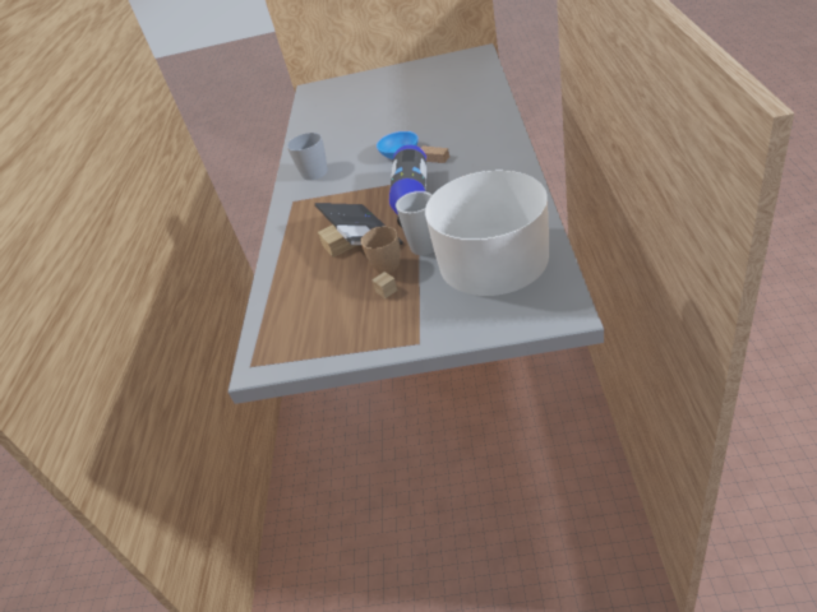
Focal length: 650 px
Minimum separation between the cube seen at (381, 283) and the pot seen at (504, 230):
7.1 cm
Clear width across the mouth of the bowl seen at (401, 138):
7.7 cm
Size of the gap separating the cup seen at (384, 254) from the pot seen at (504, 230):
5.5 cm
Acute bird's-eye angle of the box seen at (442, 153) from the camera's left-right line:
29 degrees
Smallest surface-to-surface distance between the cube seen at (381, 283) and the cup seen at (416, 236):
7.5 cm
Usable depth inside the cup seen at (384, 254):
5.4 cm
